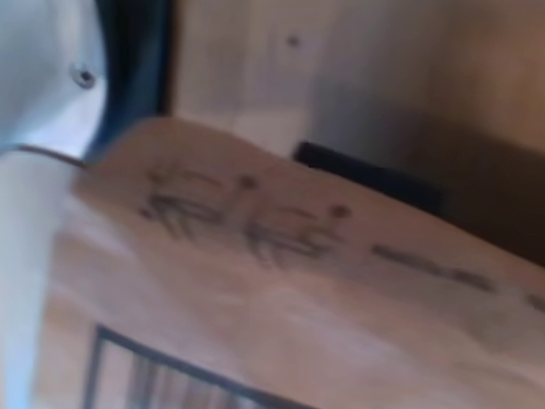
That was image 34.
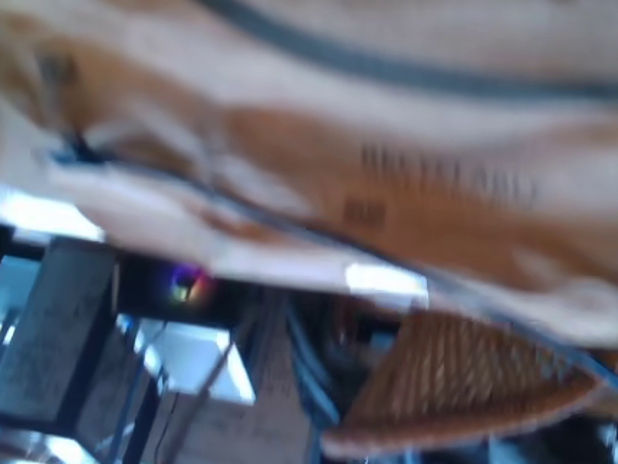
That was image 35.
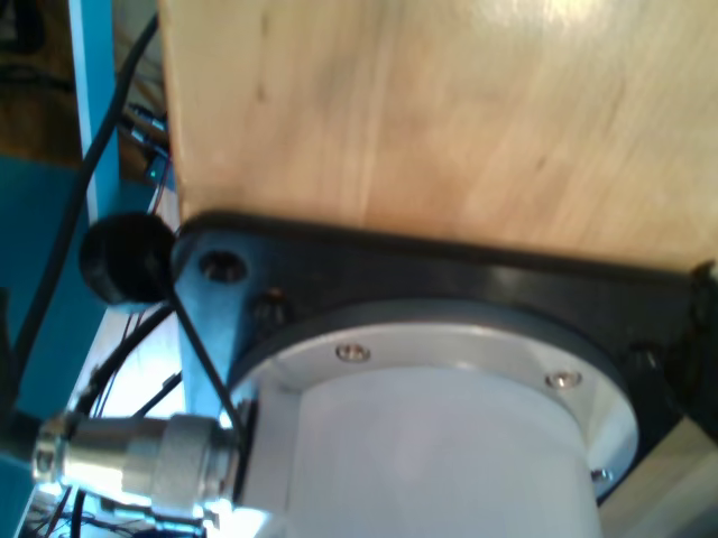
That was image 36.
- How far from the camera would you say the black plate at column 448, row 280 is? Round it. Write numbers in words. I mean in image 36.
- six inches
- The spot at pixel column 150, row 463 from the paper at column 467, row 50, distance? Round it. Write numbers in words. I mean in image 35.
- eighty-five inches
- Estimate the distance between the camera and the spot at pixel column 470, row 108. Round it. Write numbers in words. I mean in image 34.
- eleven inches
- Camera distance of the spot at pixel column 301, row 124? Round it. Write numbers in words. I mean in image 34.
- twelve inches
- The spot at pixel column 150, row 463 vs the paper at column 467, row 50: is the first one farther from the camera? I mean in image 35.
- yes
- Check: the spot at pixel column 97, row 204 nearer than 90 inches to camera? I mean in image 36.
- yes
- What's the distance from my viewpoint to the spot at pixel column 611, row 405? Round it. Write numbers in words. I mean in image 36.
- seven inches
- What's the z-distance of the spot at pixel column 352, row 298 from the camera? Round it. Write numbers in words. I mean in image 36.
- seven inches
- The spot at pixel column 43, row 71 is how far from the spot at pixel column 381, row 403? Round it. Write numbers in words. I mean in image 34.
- six inches
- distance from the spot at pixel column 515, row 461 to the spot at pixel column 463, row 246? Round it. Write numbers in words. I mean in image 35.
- sixty-two inches
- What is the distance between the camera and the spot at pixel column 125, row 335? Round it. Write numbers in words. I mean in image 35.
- seventy-two inches
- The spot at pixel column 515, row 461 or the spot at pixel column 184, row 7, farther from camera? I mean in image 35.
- the spot at pixel column 515, row 461
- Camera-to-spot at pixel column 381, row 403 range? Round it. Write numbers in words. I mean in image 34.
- eight inches
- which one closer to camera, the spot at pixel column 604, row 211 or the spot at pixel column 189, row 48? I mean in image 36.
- the spot at pixel column 189, row 48
